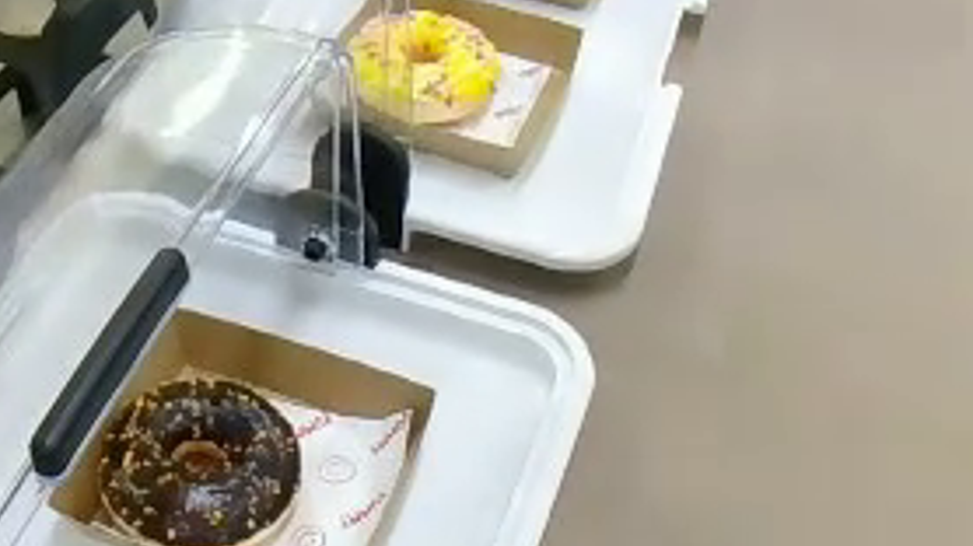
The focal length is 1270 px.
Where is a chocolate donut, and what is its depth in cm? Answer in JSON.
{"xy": [197, 460], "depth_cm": 57.7}
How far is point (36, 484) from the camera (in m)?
0.377
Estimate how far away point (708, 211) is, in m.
0.727
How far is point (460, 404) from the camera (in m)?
0.625
